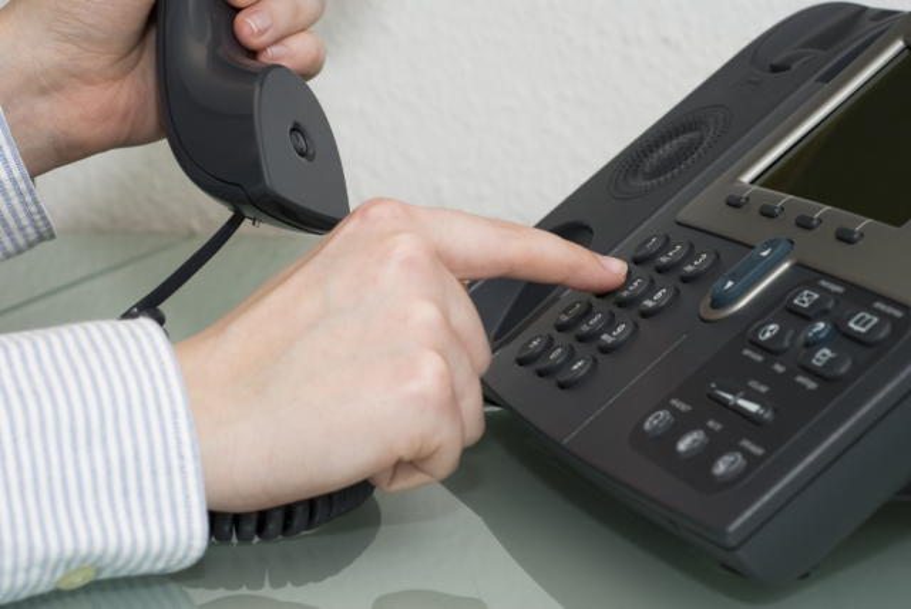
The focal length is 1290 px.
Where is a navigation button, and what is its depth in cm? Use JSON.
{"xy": [749, 272], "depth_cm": 41.1}
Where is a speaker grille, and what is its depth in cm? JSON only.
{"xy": [669, 152], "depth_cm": 53.2}
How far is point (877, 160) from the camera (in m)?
0.431
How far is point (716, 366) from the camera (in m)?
0.392
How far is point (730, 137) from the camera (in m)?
0.504
